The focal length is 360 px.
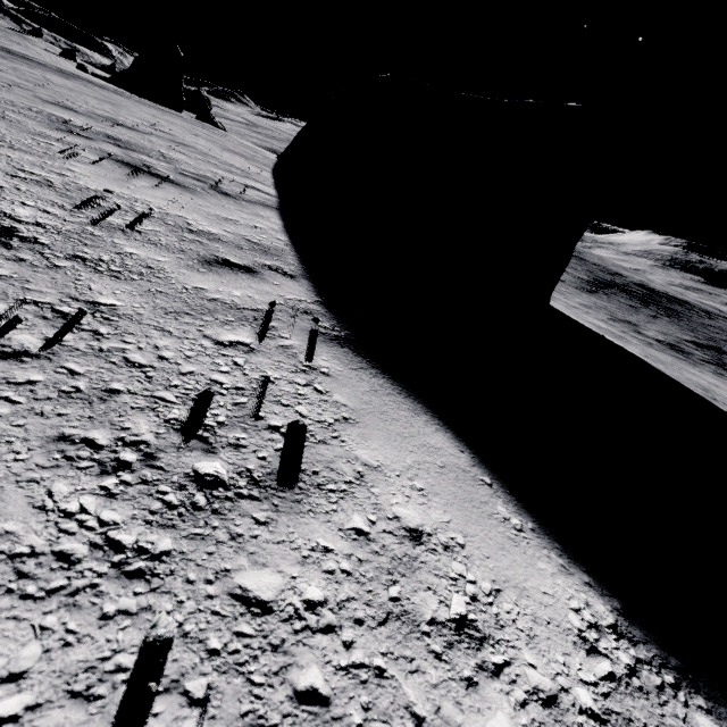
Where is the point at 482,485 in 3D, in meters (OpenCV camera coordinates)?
(0.47, 0.49, 1.45)

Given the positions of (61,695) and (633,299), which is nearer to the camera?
(61,695)

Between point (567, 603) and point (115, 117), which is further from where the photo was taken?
point (115, 117)

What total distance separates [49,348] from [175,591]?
992mm

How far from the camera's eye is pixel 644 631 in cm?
111

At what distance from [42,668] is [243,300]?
1.83 meters

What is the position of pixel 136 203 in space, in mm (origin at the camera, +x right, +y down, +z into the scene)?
(-1892, -1333, 3035)

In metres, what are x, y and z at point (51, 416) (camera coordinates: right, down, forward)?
(-0.87, 0.15, 1.01)

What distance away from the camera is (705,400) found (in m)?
8.62

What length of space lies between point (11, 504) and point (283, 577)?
0.61 meters

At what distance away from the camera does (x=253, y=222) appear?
4.04m

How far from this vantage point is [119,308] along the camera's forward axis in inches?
64.1

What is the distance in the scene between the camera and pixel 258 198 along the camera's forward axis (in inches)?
213

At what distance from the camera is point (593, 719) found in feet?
2.72

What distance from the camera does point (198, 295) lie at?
6.61ft

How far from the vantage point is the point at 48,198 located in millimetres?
2422

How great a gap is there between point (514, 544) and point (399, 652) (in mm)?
604

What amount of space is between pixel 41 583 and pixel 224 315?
143 cm

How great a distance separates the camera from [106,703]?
22.9 inches

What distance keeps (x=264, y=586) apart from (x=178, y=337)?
115 cm

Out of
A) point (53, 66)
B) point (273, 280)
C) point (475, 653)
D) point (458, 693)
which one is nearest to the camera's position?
point (458, 693)

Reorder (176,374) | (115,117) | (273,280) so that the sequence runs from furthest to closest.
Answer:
(115,117) > (273,280) > (176,374)

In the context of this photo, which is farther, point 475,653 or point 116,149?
point 116,149
